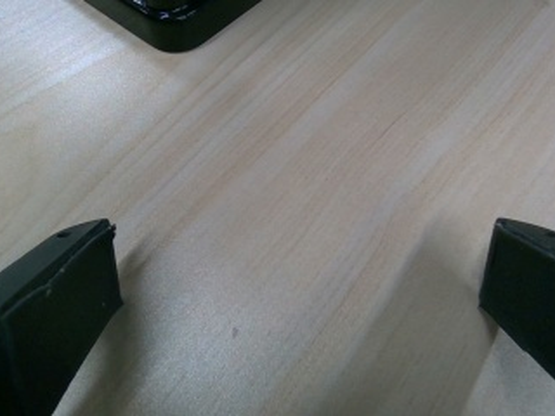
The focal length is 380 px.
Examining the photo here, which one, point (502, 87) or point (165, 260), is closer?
point (165, 260)

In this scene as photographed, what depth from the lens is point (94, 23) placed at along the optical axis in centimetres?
14.1

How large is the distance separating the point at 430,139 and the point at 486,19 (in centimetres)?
6.8

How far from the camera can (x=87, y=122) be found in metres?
0.120

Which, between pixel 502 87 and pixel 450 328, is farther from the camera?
pixel 502 87

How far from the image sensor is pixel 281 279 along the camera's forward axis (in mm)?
100

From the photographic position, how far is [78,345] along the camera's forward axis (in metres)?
0.070

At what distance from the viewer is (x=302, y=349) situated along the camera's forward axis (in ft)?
0.303

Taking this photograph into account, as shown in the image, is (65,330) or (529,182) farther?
(529,182)

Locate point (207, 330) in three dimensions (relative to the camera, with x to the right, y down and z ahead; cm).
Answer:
(-1.8, 3.1, 9.3)

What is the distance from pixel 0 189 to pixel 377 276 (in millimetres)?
112

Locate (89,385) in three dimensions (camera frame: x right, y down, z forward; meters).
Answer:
(-0.044, 0.042, 0.086)

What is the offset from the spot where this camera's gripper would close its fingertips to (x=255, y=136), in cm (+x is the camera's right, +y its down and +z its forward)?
(-1.2, -3.0, 0.6)

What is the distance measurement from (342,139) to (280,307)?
57 millimetres

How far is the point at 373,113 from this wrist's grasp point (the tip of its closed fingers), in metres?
0.049

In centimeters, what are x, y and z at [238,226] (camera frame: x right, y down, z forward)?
(-1.1, 0.5, 10.6)

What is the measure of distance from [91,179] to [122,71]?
4.4 centimetres

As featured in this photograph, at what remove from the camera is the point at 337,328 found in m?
0.095

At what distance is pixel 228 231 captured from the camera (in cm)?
10.5

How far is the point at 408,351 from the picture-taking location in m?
0.093

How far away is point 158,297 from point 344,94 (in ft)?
0.290

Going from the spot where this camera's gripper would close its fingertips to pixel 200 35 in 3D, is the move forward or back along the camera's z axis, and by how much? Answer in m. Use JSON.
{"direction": "forward", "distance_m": 0.020}

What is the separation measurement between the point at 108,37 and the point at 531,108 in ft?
0.501

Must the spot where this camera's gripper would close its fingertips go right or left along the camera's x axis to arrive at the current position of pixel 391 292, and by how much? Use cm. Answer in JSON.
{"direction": "right", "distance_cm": 2.5}

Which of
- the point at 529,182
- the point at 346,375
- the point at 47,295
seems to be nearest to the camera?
the point at 47,295

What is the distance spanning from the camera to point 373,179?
0.376ft

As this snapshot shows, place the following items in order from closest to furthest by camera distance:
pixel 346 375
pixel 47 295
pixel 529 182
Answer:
pixel 47 295 < pixel 346 375 < pixel 529 182
